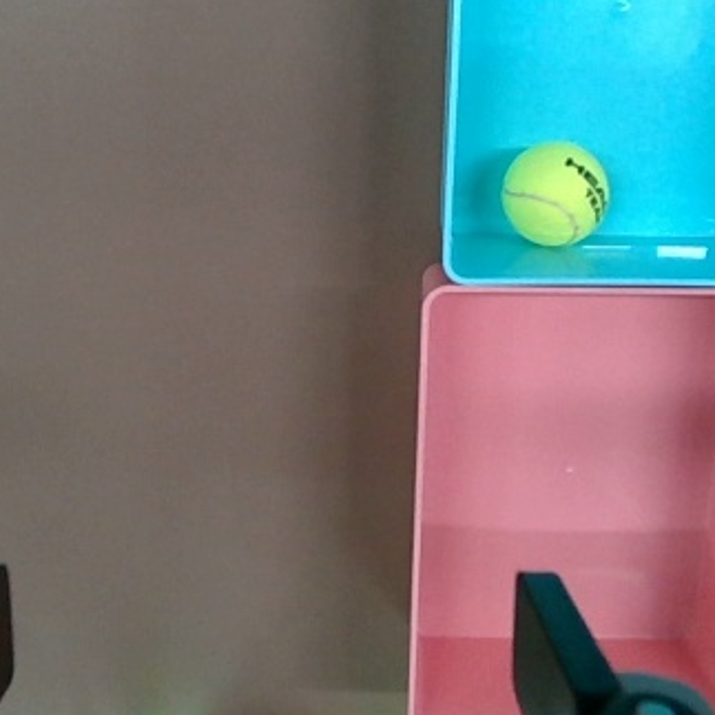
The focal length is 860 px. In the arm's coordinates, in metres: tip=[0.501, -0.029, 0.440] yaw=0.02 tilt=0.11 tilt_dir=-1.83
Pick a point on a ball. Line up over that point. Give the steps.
Ball: at (554, 193)
Spot straight below the gripper: (323, 225)
Gap right in the image ≈ 0.146 m
Gap up in the image ≈ 0.027 m
Image right, in the arm's axes = (cos(yaw), sin(yaw)) = (cos(0.02), sin(0.02)) = (1.000, 0.020)
Image up, in the arm's axes = (-sin(yaw), cos(yaw)) = (-0.020, 1.000)
Move = gap right * image right + gap up * image up = 0.146 * (1.000, 0.020) + 0.027 * (-0.020, 1.000) = (0.145, 0.030) m
Target = tip + move = (0.501, -0.029) + (0.145, 0.030) = (0.646, 0.001) m
Length of the move = sqrt(0.145^2 + 0.030^2) = 0.148 m
Lined up to begin with (within 0.02 m)? 0.148 >= 0.02, so no
